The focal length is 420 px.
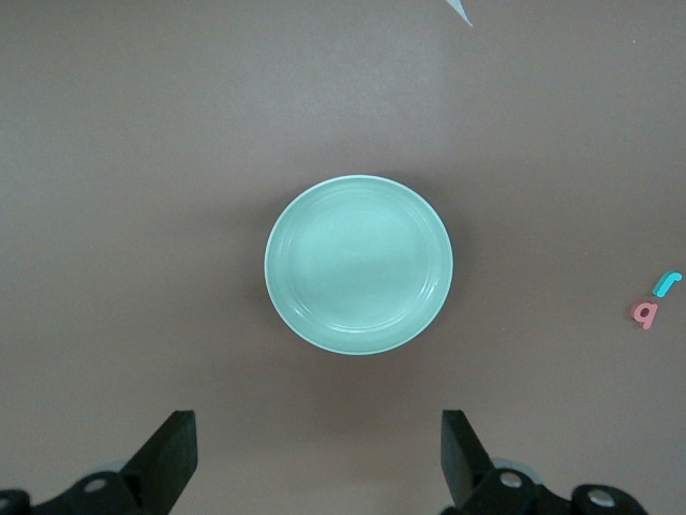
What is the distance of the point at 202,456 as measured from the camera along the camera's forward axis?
52.9 centimetres

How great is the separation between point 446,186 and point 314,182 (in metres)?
0.139

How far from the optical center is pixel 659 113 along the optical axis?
16.53 inches

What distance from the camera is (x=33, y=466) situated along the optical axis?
529mm

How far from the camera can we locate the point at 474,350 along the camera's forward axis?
0.493 meters

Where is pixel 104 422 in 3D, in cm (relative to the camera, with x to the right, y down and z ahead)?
(-30.2, 20.0, 51.4)

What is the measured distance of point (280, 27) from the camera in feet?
1.291

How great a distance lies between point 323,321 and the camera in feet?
1.536

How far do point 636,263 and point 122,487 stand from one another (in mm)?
531

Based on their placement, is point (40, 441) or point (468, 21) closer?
point (468, 21)

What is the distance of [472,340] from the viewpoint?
0.490m

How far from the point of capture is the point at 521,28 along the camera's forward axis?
1.300 ft

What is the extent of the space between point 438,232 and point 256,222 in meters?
0.193

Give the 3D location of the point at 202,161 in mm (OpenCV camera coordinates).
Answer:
(-149, -104, 427)

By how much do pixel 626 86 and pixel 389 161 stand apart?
24.7 cm

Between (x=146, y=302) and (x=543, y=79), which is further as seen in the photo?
(x=146, y=302)

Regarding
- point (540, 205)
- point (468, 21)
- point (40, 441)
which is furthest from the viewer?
point (40, 441)

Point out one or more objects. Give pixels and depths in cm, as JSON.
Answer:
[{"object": "green plate", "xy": [359, 265], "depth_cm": 45.5}]
